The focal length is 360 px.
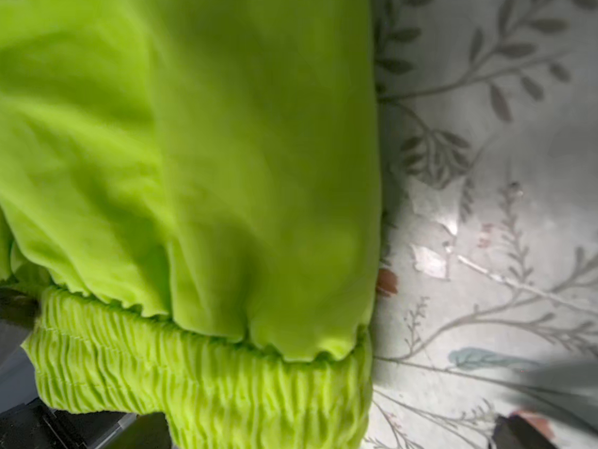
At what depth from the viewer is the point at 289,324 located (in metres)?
0.091

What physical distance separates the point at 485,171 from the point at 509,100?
0.047 ft

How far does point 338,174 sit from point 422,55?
0.027 m

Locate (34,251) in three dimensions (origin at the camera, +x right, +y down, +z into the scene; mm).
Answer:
(-88, 9, 131)

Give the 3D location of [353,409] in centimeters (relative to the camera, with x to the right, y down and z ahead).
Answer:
(1.6, 5.1, 10.4)

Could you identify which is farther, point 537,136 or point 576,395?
point 576,395

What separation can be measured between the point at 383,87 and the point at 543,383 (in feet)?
0.269

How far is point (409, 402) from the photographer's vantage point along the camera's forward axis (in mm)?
131

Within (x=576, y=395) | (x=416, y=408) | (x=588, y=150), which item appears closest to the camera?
(x=588, y=150)

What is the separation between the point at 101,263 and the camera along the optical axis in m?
0.110

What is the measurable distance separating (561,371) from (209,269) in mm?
91

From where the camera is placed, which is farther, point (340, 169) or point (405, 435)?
point (405, 435)

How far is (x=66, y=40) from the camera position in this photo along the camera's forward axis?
0.282 feet

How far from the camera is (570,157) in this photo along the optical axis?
61 mm

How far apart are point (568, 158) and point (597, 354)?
1.80 inches

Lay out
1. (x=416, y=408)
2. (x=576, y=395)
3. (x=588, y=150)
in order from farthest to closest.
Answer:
(x=416, y=408), (x=576, y=395), (x=588, y=150)

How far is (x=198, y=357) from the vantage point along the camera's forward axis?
10.9 centimetres

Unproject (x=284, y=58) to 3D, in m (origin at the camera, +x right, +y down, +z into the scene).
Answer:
(-0.002, -0.028, 0.066)

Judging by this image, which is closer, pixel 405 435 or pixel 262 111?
pixel 262 111

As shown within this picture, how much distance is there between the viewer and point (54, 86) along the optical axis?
0.299ft

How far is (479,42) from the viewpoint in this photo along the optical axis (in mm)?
61

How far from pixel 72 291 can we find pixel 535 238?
148 millimetres

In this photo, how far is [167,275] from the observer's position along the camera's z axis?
4.44 inches
